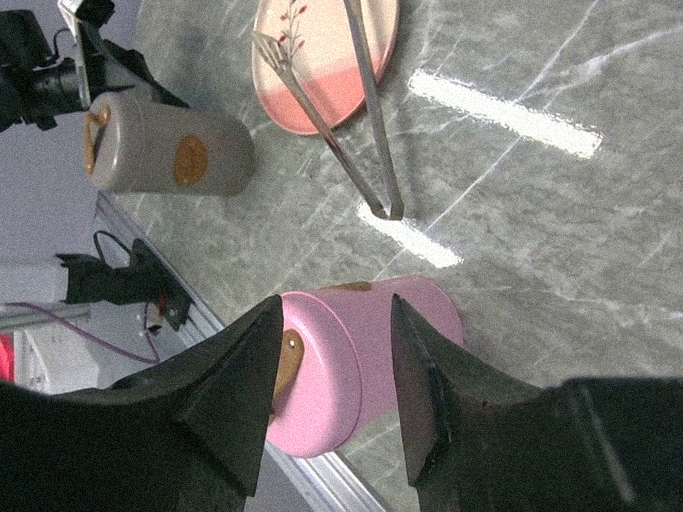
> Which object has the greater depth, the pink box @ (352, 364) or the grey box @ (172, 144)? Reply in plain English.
The grey box, I'd say.
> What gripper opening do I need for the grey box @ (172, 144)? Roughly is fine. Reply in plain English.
9 cm wide.
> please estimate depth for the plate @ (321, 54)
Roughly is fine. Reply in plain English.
The camera is 44 cm from the plate @ (321, 54).
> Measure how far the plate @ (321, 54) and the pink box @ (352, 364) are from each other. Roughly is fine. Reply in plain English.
They're about 34 cm apart.
